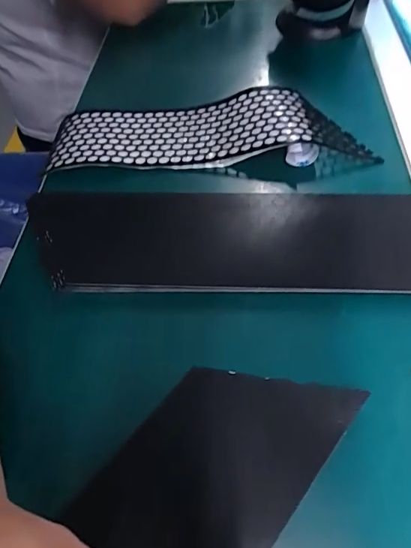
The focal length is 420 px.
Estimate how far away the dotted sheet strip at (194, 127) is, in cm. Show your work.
Endpoints: (46, 168), (375, 155)
True size ≈ 32.9 cm
Apparent size = √((375 − 46)² + (168 − 155)²) = 329 px
Depth = focal length × true size / apparent size = 420 × 32.9 / 329 = 42.0 cm
